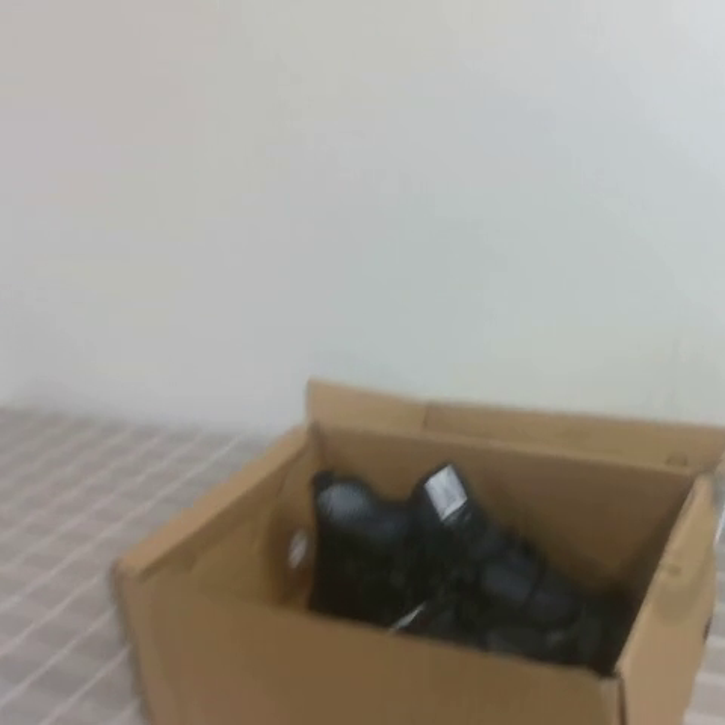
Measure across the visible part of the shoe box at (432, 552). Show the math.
Physical size ≈ 36.9 cm
Edge pixels: (127, 552), (713, 552)
Apparent size = 713 - 127 = 586 px
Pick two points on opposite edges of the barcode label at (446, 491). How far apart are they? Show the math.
Physical size ≈ 2.9 cm
Edge pixels: (437, 473), (455, 510)
Apparent size = √((455 - 437)² + (510 - 473)²) = 41 px
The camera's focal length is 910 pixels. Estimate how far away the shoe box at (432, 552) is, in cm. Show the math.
Distance from the camera = focal length · physical size / apparent size = 910 · 36.9 / 586 = 57.3 cm
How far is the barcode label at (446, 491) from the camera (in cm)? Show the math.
Distance from the camera = focal length · physical size / apparent size = 910 · 2.9 / 41 = 64.4 cm
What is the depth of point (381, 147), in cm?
82.1
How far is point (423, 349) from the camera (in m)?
0.891
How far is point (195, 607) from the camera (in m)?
0.535
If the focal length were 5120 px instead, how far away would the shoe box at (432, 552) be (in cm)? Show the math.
Distance from the camera = focal length · physical size / apparent size = 5120 · 36.9 / 586 = 322.4 cm
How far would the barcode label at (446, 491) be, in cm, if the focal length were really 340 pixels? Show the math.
Distance from the camera = focal length · physical size / apparent size = 340 · 2.9 / 41 = 24.0 cm
